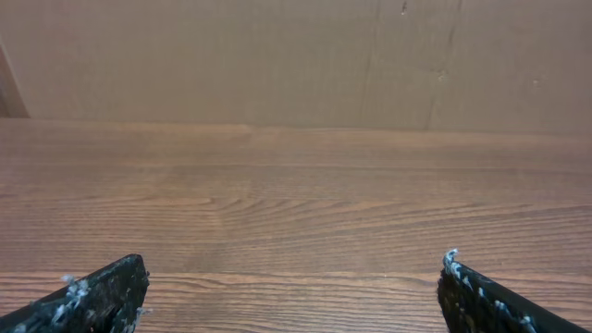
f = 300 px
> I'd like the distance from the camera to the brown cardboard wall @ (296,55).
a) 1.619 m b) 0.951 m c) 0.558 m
c) 0.558 m
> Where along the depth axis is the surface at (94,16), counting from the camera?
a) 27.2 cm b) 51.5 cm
b) 51.5 cm
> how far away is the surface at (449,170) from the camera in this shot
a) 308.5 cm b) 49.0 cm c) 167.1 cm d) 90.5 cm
b) 49.0 cm
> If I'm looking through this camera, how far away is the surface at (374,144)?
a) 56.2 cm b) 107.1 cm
a) 56.2 cm
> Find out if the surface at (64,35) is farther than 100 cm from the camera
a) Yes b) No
b) No
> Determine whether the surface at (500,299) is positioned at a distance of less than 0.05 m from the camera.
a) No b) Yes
a) No
